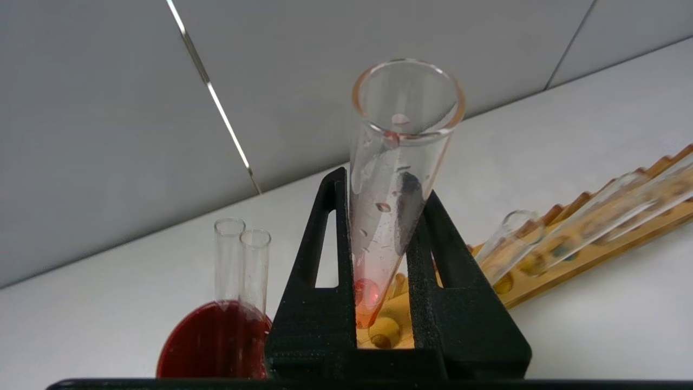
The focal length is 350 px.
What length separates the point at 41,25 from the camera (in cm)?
20.8

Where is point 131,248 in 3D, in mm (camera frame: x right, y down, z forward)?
(-229, 61, 376)

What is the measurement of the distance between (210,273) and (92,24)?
9.20 inches

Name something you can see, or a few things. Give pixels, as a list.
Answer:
- tube (403, 135)

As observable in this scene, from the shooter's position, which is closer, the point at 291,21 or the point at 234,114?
the point at 291,21

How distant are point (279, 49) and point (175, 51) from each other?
7.7 cm

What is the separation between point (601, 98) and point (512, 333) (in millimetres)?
504

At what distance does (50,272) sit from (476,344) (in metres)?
0.454

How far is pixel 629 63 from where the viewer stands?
47.9 centimetres

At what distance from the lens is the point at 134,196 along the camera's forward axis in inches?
13.33

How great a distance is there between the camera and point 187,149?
0.320m

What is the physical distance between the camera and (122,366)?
0.312m

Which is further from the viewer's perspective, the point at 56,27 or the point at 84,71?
the point at 84,71

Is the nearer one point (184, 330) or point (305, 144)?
point (184, 330)

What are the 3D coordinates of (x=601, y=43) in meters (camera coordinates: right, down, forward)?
(0.321, -0.185, 0.428)

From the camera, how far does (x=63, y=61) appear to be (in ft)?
0.744

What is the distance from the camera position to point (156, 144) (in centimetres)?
30.3

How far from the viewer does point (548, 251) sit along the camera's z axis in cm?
25.3
